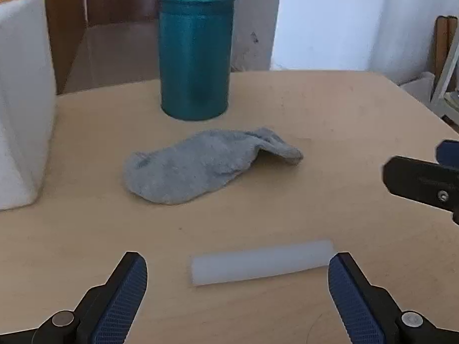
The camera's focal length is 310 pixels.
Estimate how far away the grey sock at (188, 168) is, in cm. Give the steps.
Physical span ~ 14.6 cm
Edge pixels: (127, 187), (282, 139)
Apparent span = sqrt((282 - 127)**2 + (187 - 139)**2) = 162 px
Depth = focal length * physical span / apparent span = 310 * 14.6 / 162 = 27.9 cm
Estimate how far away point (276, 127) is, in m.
0.359
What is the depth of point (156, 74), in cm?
217.3
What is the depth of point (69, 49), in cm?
215.5
